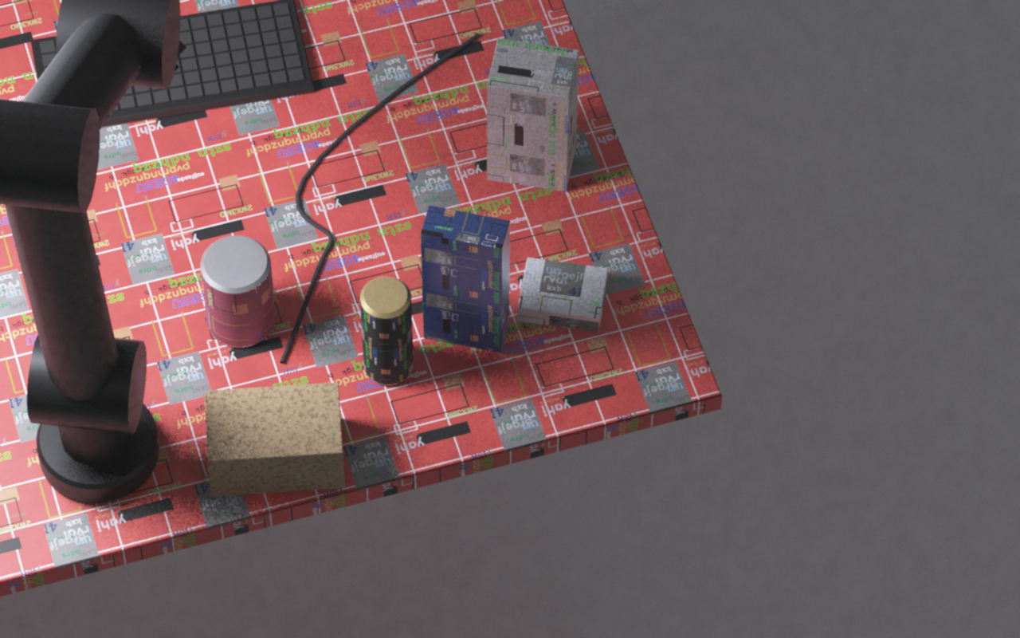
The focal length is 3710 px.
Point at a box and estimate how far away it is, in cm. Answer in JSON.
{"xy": [562, 294], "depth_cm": 396.3}
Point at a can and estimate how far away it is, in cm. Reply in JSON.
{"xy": [238, 291], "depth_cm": 386.8}
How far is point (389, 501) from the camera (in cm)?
494.7
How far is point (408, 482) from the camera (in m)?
3.88
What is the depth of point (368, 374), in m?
3.93
